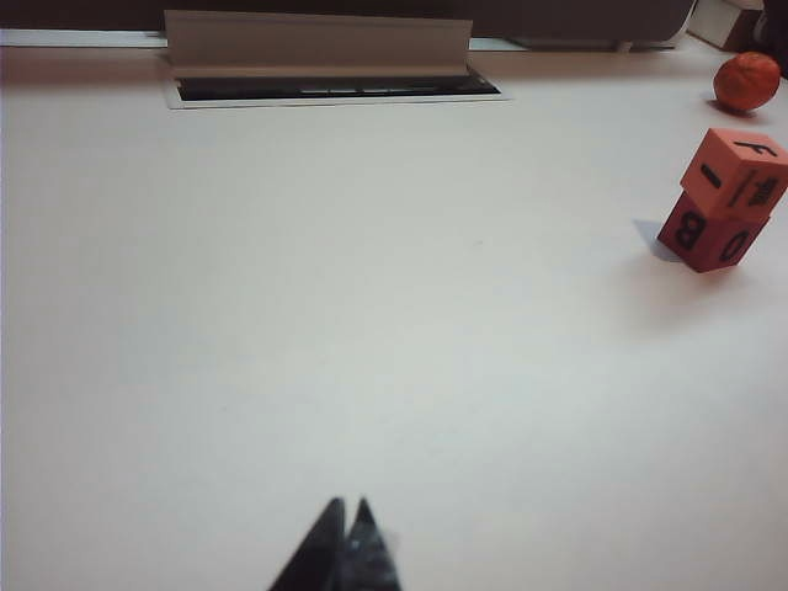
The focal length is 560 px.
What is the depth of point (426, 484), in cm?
28.4
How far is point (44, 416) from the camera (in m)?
0.279
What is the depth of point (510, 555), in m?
0.264
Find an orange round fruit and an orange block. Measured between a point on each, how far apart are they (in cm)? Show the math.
Orange round fruit: at (747, 79), depth ≈ 73.5 cm
Orange block: at (734, 179), depth ≈ 41.3 cm
Difference in the image plane ≈ 28.8 cm
Depth difference = 73.5 − 41.3 = 32.2 cm
Straight-line distance = √(difference in the image plane² + depth difference²) = √(28.8² + 32.2²) = 43.2 cm
